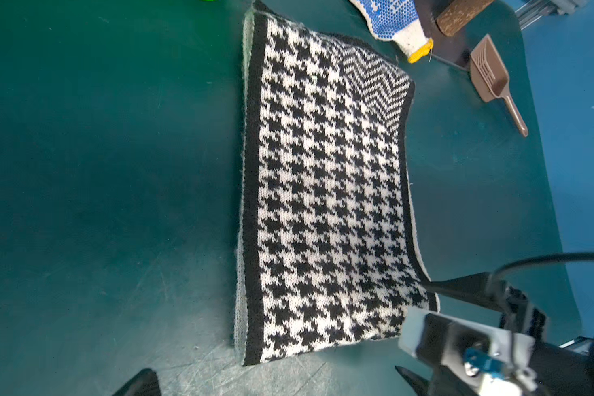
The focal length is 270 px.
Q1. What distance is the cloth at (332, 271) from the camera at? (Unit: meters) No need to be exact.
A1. 0.29 m

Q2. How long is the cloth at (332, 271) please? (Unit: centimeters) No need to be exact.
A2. 33 cm

